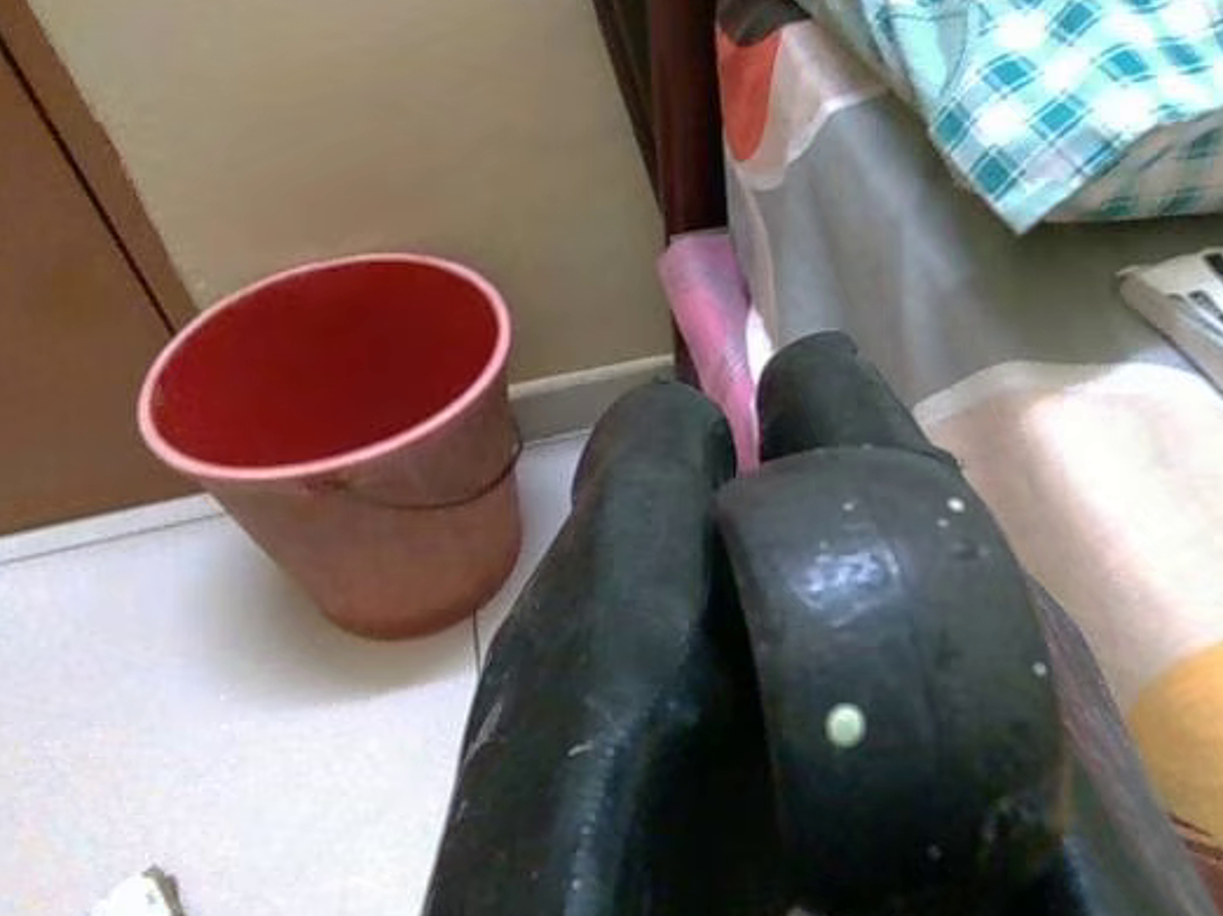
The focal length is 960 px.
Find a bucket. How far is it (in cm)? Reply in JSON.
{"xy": [411, 500], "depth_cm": 77.9}
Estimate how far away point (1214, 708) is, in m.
0.274
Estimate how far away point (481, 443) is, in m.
0.809
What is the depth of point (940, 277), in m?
0.407
